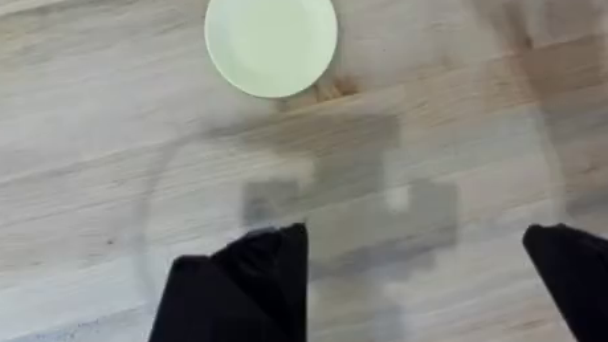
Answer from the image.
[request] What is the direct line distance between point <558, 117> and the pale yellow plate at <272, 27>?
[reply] 273 mm
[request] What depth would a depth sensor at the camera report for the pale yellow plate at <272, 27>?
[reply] 432 mm
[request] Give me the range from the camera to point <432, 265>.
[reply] 445 mm
